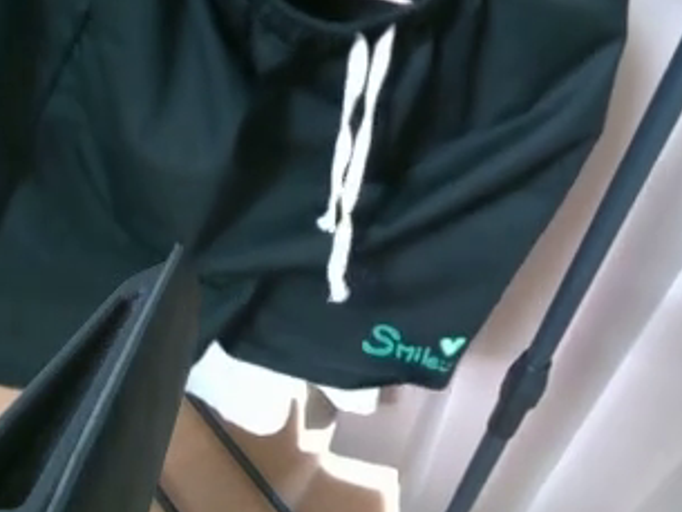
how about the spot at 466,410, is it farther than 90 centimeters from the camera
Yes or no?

Yes

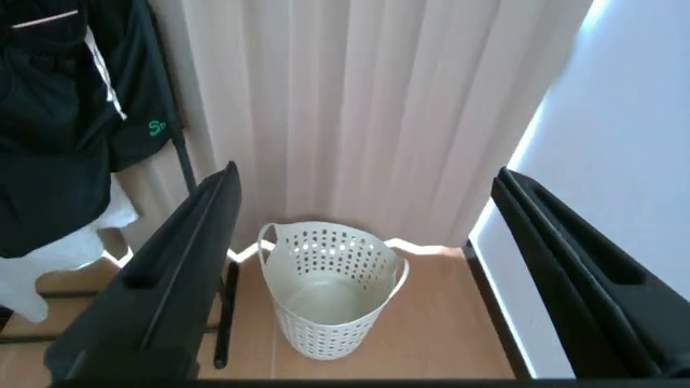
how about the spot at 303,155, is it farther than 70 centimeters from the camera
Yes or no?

Yes

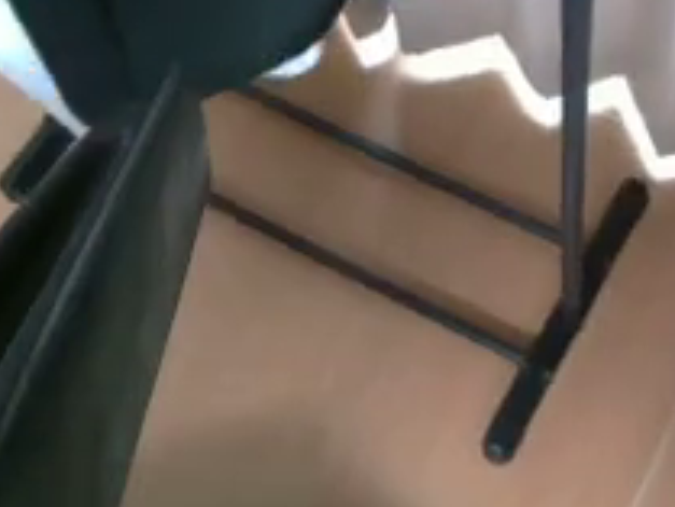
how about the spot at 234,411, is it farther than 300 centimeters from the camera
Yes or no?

No

